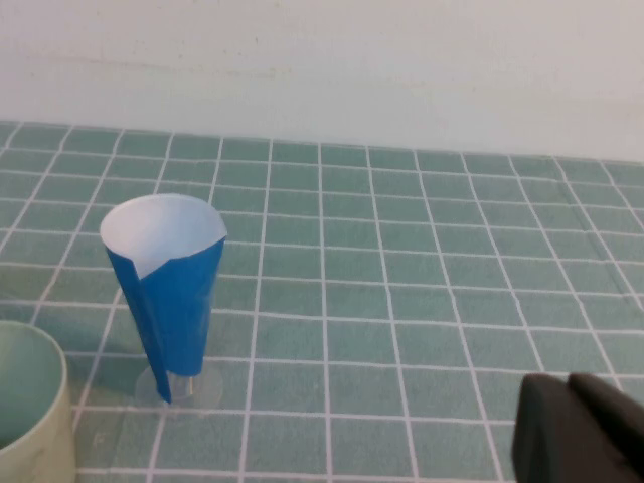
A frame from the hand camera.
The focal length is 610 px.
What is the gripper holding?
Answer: nothing visible
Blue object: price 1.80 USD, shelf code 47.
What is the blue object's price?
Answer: 1.80 USD
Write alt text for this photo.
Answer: A blue object with a pale top stands on a green surface marked with a white grid, near a pale green cup.
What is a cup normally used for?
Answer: holding drinks
depth of the pale green cup at (30, 404)
Measure in cm.
Answer: 31.2
